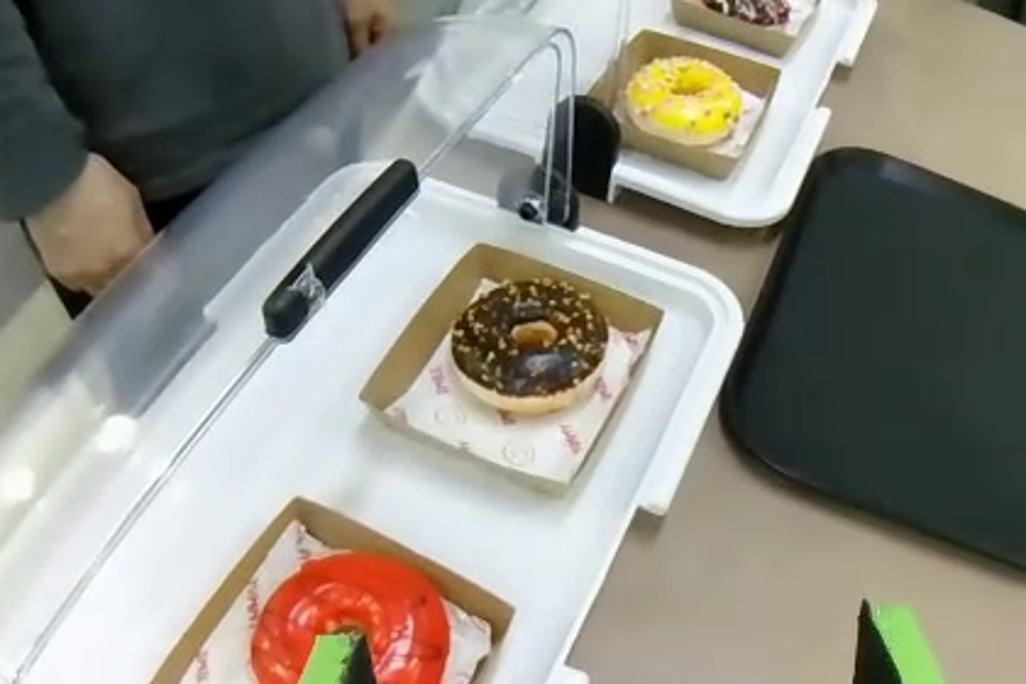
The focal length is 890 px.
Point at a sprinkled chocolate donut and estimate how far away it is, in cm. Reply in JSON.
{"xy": [531, 343], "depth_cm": 52.1}
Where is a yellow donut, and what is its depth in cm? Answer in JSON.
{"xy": [682, 98], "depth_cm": 68.3}
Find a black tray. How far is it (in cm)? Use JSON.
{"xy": [922, 372], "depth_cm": 56.5}
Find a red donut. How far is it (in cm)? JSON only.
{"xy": [367, 594], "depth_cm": 40.4}
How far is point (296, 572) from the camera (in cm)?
41.1
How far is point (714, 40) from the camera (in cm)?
79.2
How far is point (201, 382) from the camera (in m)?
0.506
